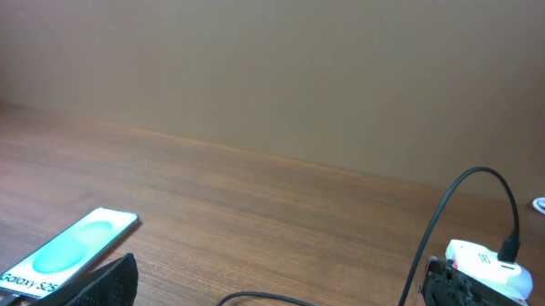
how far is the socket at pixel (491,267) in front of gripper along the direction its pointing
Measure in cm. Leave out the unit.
16.3

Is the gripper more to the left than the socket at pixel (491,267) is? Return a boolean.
true

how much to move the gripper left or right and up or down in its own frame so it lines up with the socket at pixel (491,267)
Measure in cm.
right 21.6, down 15.2

